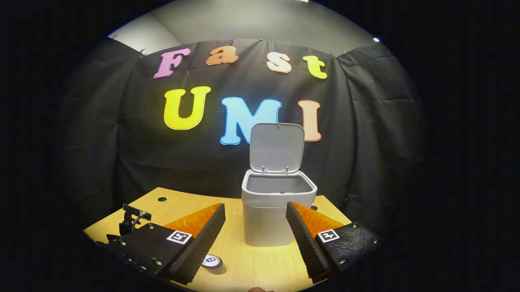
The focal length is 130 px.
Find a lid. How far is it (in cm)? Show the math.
Location: (277, 137)
Edge pixels: (250, 148), (303, 148)
Span in the image = 303 - 250 = 53 px
Actual span: about 19.8 cm
Depth = focal length * actual span / span in the image = 130 * 19.8 / 53 = 48.6 cm
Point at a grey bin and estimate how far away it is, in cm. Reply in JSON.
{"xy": [277, 185], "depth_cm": 48.4}
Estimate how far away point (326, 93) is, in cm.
75.0
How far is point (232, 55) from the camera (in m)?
0.63
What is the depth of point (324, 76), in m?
0.73
